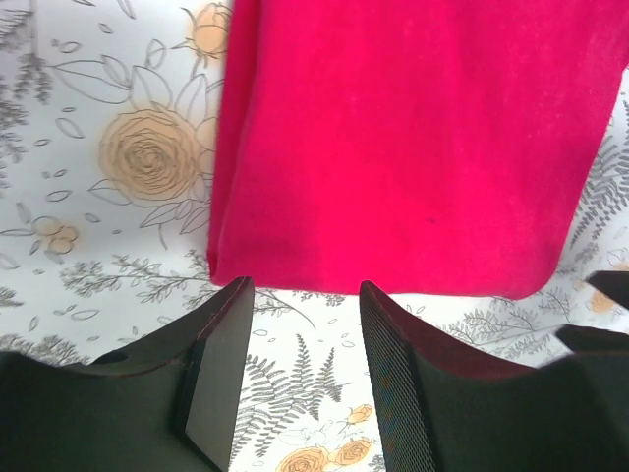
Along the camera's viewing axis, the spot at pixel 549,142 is 20 cm out.
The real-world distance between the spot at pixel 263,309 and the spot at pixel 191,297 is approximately 4 cm.
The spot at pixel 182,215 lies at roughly 17 cm from the camera.
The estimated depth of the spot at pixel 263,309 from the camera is 21 cm.
